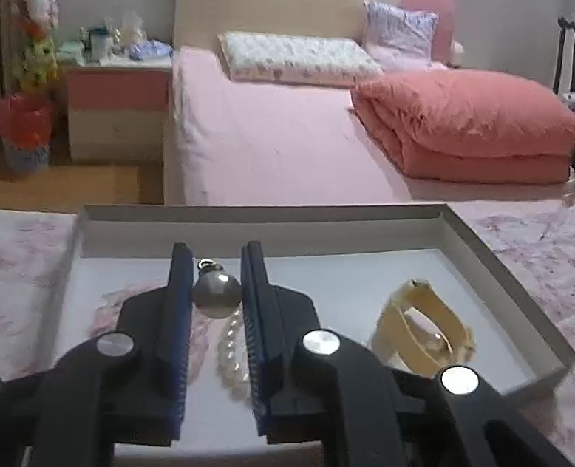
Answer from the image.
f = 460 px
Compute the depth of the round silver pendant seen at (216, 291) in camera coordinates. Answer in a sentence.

Looking through the camera, the round silver pendant seen at (216, 291) is about 12.2 cm away.

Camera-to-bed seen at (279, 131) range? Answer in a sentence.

Looking through the camera, the bed seen at (279, 131) is about 135.5 cm away.

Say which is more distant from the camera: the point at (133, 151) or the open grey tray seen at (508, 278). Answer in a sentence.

Looking at the point at (133, 151) and the open grey tray seen at (508, 278), the one further back is the point at (133, 151).

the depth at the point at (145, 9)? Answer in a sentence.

The depth of the point at (145, 9) is 185.5 cm.

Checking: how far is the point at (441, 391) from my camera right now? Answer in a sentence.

The camera depth at the point at (441, 391) is 7.6 cm.

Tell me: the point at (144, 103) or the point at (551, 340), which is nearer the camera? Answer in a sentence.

Of the two, the point at (144, 103) and the point at (551, 340), the one nearest the camera is the point at (551, 340).

